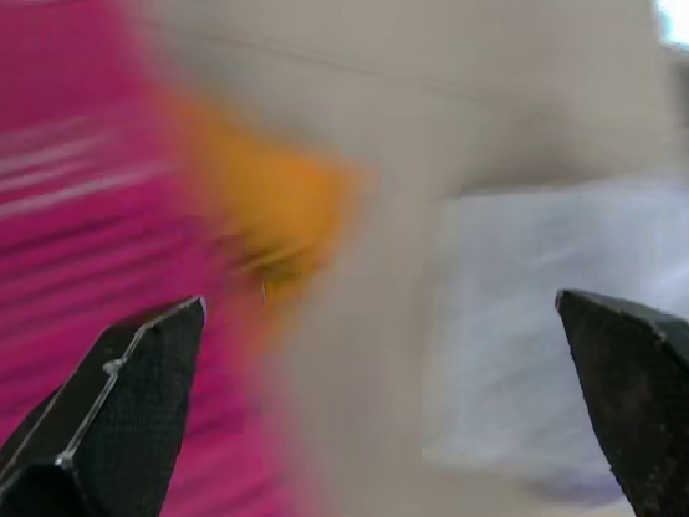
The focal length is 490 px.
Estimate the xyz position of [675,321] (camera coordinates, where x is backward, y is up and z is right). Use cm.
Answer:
(-7.3, -0.9, 4.9)

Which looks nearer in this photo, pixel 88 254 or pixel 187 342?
pixel 187 342

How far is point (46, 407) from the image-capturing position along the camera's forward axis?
0.06 m

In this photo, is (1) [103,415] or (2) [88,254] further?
(2) [88,254]

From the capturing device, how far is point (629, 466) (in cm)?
7.6

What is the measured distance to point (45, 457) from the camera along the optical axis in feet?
0.18

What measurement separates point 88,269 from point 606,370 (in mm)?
141

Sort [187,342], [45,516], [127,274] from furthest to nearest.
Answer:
[127,274] → [187,342] → [45,516]

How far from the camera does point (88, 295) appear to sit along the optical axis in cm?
14.7

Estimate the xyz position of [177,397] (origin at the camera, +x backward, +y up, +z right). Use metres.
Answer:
(-0.084, -0.024, -0.029)

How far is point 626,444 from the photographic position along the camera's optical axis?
0.252 feet

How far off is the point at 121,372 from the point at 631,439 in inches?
2.99

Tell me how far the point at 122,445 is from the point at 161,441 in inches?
0.47

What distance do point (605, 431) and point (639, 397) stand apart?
1.2 cm

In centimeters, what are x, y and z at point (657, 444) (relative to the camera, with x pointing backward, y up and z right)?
(-7.0, -2.6, 4.4)

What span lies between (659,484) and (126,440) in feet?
0.24

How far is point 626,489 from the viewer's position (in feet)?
0.25

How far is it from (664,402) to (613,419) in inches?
0.54

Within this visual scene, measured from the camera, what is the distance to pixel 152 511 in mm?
72

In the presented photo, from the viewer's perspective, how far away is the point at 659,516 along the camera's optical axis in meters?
0.07

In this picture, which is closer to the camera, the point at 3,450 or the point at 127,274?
the point at 3,450

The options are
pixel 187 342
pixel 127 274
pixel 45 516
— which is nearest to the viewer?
pixel 45 516

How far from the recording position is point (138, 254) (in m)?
0.15
